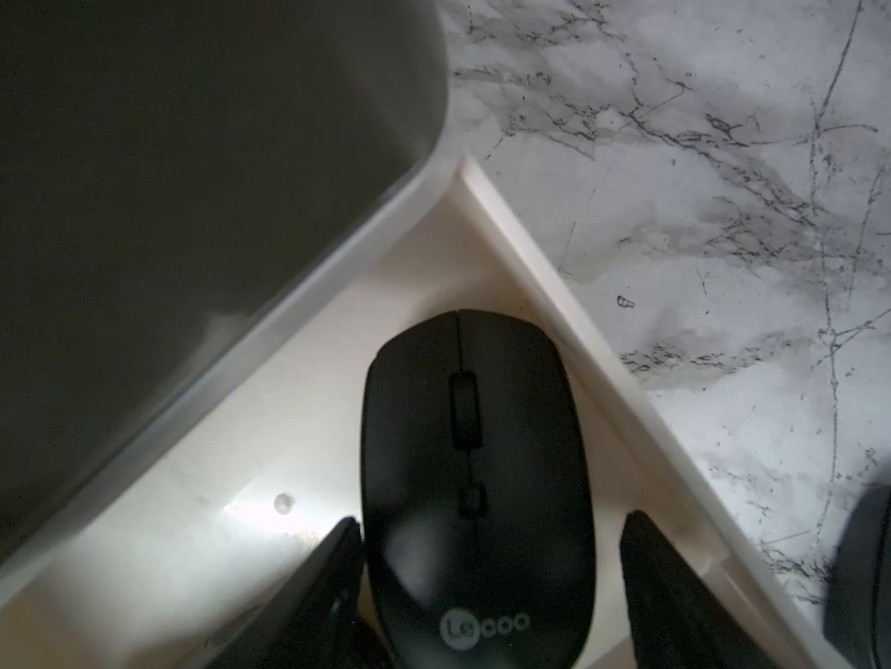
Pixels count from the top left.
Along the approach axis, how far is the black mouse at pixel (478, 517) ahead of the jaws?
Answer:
0.5 cm
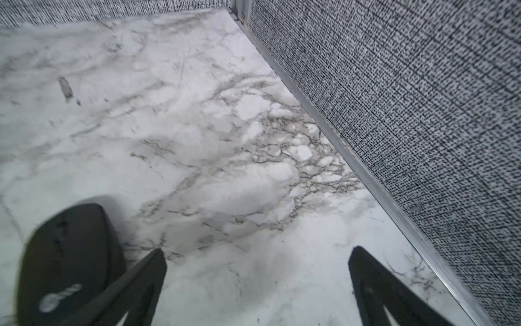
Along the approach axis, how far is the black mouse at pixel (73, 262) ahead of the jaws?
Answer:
2.6 cm
